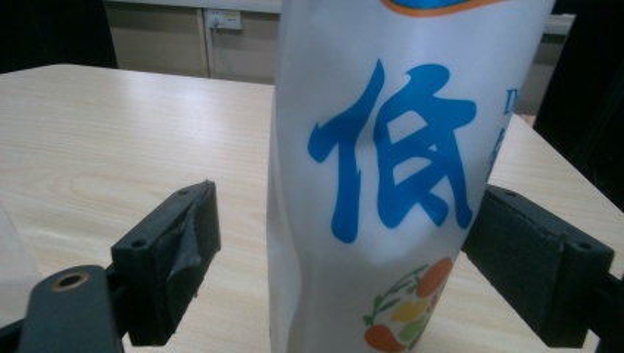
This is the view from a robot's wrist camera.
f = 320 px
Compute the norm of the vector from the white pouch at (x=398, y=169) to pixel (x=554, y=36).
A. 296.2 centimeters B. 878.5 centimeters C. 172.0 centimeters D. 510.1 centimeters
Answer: C
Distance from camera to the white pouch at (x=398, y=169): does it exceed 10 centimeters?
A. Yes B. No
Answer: B
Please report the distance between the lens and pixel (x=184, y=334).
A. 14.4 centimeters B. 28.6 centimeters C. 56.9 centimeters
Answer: A
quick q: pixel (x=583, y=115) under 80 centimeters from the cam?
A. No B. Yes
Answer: A
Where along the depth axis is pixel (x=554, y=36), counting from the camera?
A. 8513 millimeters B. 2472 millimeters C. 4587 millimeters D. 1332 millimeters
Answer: D
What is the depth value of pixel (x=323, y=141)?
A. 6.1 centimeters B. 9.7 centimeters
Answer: A
